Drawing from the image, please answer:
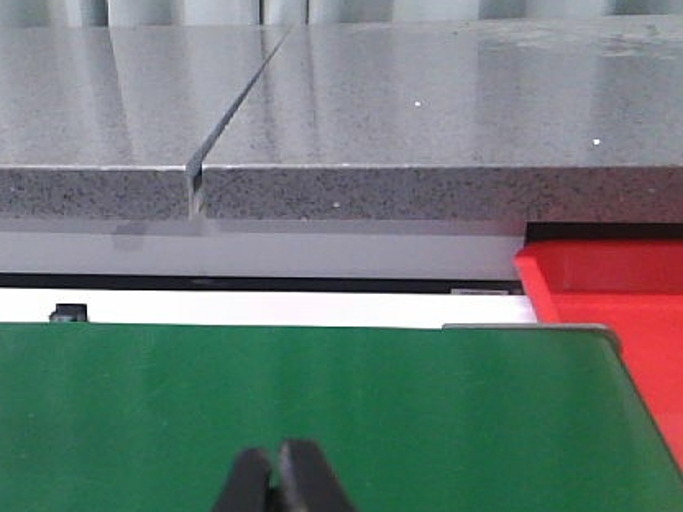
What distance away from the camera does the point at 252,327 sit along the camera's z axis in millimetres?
385

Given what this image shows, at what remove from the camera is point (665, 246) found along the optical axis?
54.6cm

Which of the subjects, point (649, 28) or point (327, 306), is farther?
point (649, 28)

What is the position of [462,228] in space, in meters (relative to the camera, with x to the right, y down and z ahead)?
(0.081, -0.018, 0.555)

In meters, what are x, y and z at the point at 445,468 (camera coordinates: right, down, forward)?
(0.037, 0.077, 0.295)

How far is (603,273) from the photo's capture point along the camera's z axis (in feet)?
1.822

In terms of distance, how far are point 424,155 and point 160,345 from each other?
25.1 cm

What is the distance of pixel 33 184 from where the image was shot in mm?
536

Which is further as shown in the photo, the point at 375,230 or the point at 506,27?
the point at 506,27

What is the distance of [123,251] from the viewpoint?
0.576 meters

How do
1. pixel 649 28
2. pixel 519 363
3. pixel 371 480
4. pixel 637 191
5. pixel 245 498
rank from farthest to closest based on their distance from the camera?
1. pixel 649 28
2. pixel 637 191
3. pixel 519 363
4. pixel 371 480
5. pixel 245 498

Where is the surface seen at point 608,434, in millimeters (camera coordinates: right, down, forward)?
(100, 68, 315)

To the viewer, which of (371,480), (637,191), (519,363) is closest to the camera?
(371,480)

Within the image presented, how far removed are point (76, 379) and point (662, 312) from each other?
0.376m

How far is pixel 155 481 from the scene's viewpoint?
0.283 metres

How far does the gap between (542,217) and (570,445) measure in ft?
0.816

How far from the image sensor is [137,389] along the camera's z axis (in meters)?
0.336

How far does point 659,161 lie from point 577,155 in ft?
0.156

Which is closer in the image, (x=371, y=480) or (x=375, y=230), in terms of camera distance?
(x=371, y=480)

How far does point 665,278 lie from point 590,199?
0.080 meters

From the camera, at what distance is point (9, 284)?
58.7 cm

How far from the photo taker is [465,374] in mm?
350

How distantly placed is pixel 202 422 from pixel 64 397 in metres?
0.063
